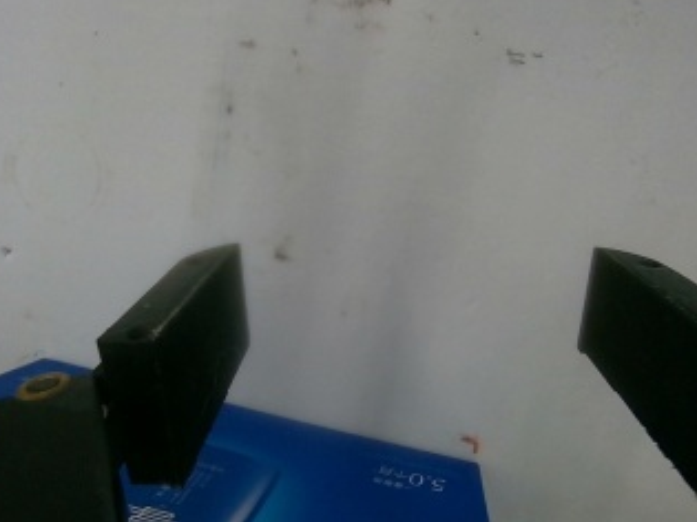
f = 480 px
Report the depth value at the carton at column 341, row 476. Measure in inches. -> I'd estimate 8.3 in.
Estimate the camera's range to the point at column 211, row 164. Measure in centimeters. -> It's 24.2 cm away.
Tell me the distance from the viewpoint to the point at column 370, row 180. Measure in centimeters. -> The camera is 23.0 cm from the point at column 370, row 180.
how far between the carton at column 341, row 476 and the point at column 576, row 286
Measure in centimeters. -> Approximately 13.8 cm.
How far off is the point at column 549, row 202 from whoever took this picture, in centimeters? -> About 21.9 cm from the camera.
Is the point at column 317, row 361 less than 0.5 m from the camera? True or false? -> True
